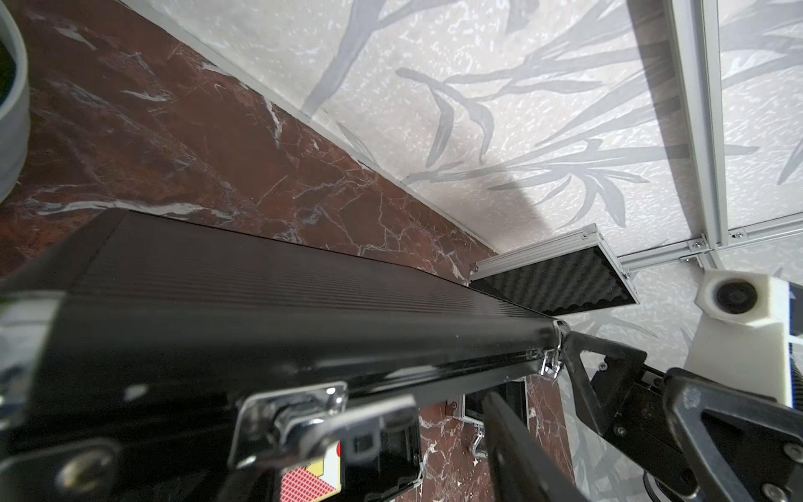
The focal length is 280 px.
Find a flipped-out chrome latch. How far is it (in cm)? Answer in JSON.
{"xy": [291, 422], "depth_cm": 6.7}
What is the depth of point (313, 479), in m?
0.249
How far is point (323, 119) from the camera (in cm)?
41.3
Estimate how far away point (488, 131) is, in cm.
44.1
